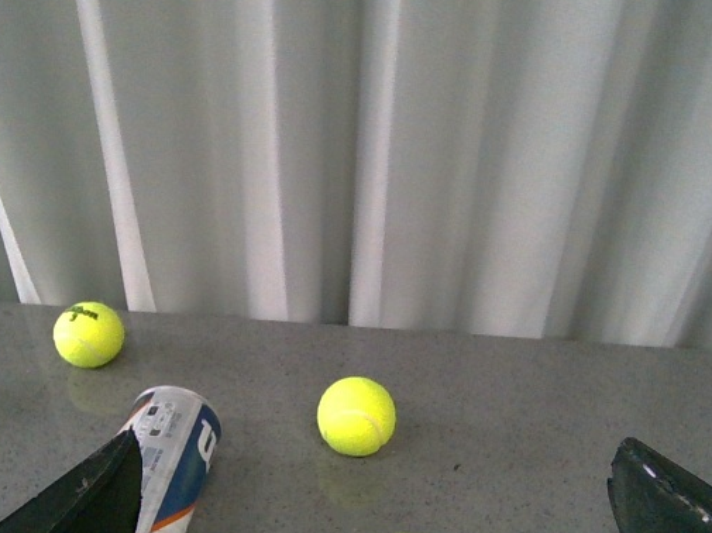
need width of the plain ball

67 millimetres

Which is the closer of the two, the plain ball or the tennis can?

The tennis can

How far is the plain ball at [356, 415] away from the tennis can at [162, 515]?

167 millimetres

